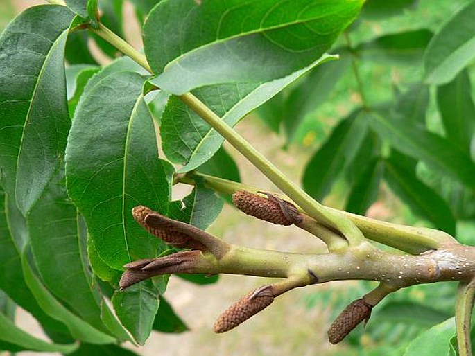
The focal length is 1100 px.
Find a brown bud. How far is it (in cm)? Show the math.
Position in the image: (267, 208)
Endpoints: (232, 197), (301, 219)
Span in pixels = sqrt((301 - 232)**2 + (219 - 197)**2) = 72 px
True span ~ 2.1 cm
Distance = focal length * true span / span in pixels = 1100 * 2.1 / 72 = 32.1 cm
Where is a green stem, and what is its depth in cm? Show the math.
Position in the image: (247, 150)
Endpoints: (89, 28), (360, 242)
Span in pixels = sqrt((360 - 89)**2 + (242 - 28)**2) = 345 px
True span ~ 10.0 cm
Distance = focal length * true span / span in pixels = 1100 * 10.0 / 345 = 31.9 cm
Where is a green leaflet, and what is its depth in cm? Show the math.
Position in the image: (116, 169)
Endpoints: (110, 75), (121, 267)
Span in pixels = sqrt((121 - 110)**2 + (267 - 75)**2) = 192 px
True span ~ 5.7 cm
Distance = focal length * true span / span in pixels = 1100 * 5.7 / 192 = 32.7 cm
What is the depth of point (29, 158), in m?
0.337
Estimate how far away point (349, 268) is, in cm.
31.2
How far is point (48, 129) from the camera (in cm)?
33.6
